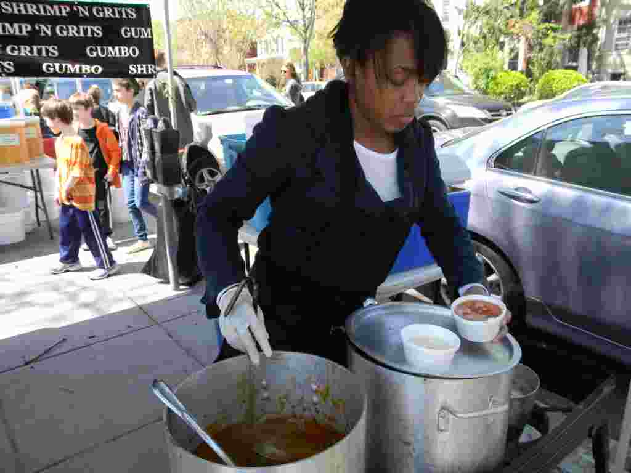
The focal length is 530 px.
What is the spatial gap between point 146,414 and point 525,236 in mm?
2591

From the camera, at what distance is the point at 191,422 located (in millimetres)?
952

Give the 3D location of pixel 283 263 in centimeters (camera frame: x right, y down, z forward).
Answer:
(-9, 8, 148)

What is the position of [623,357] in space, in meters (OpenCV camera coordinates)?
(1.76, 0.69, 3.02)

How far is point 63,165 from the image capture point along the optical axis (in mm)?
4727

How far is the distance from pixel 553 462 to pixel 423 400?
1.36 feet

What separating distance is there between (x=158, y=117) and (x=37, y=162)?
6.89 feet

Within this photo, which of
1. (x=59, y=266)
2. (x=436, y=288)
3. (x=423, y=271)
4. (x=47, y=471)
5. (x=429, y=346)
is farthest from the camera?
(x=59, y=266)

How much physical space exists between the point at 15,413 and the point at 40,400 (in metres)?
0.15

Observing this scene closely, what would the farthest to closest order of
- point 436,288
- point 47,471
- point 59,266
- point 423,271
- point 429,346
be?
point 59,266 > point 436,288 > point 423,271 > point 47,471 > point 429,346

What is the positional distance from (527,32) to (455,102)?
1465 cm

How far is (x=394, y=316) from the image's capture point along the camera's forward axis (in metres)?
1.38

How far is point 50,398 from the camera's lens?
314cm

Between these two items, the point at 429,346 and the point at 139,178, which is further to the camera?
the point at 139,178

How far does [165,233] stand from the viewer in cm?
457

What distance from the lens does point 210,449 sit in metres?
1.05

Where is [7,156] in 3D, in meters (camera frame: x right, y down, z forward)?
(-3.35, -0.87, 5.73)

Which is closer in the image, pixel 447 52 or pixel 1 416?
pixel 447 52

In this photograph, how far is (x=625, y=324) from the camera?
298 centimetres

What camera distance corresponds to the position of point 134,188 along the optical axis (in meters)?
5.72

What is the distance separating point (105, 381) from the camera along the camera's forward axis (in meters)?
3.31

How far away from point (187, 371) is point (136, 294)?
1461mm

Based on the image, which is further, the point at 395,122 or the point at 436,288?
the point at 436,288
